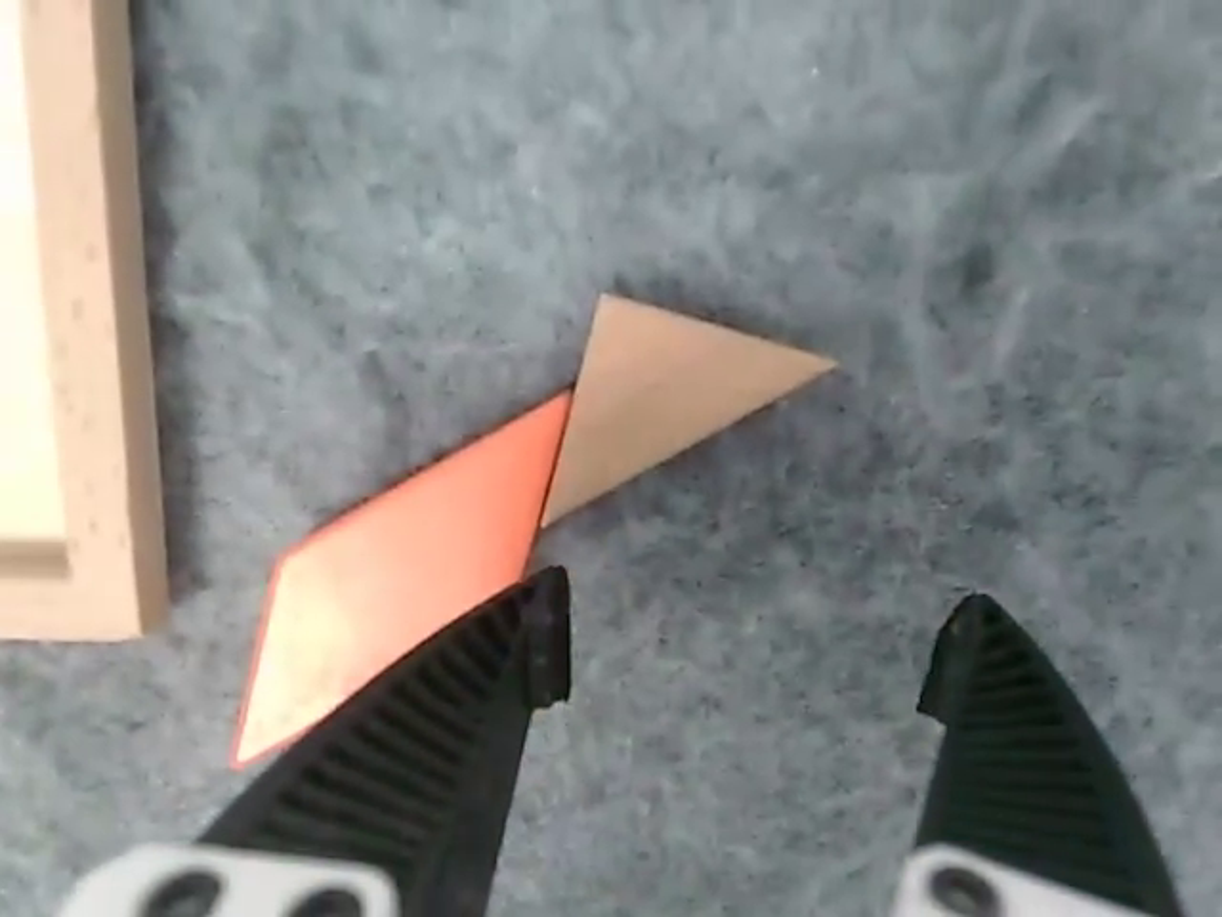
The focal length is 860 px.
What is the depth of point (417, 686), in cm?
9.8
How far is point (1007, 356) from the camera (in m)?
0.129
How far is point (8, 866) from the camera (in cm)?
14.1
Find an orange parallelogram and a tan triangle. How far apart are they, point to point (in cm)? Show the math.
Orange parallelogram: pixel (401, 572), depth ≈ 12.4 cm
Tan triangle: pixel (659, 394), depth ≈ 12.1 cm
Offset in the image plane ≈ 4.5 cm
Depth offset = 12.4 − 12.1 = 0.3 cm
Total distance = √(offset in the image plane² + depth offset²) = √(4.5² + 0.3²) = 4.5 cm
